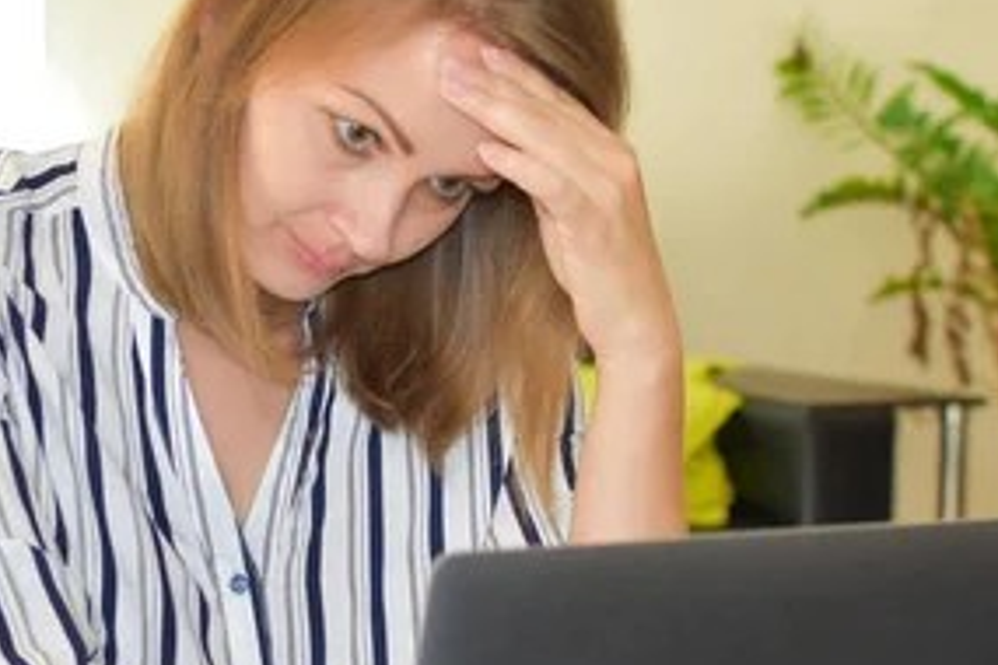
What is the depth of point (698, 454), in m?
4.70
